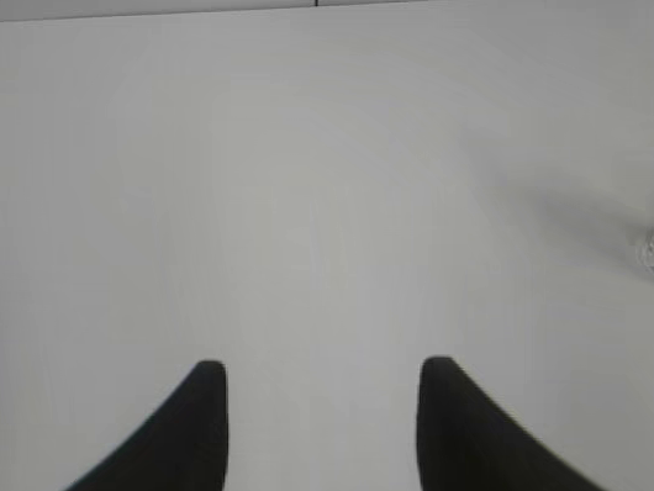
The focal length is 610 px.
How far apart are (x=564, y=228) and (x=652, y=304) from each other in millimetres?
78

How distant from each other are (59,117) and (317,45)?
256 millimetres

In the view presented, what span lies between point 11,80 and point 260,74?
0.752 ft

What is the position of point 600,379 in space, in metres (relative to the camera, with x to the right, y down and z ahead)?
(0.167, 0.082, 0.384)

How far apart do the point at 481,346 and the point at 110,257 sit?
261 mm

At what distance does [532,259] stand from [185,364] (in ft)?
0.826

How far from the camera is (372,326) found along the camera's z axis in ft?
1.316

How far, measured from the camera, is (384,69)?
0.585 metres

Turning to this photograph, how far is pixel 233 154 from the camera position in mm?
501

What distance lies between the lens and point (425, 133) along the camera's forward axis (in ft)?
1.728

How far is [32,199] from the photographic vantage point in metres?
0.462

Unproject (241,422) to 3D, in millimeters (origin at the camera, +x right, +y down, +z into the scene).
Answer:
(-50, 103, 357)

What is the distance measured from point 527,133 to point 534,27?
177mm

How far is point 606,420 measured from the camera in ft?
1.203

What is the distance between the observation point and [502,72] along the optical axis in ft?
1.934

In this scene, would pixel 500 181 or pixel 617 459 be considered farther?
pixel 500 181

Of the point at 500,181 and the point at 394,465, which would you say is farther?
the point at 500,181

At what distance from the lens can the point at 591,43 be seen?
62.8 centimetres

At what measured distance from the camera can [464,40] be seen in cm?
62.3

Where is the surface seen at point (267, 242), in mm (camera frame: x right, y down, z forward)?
(-44, -2, 443)
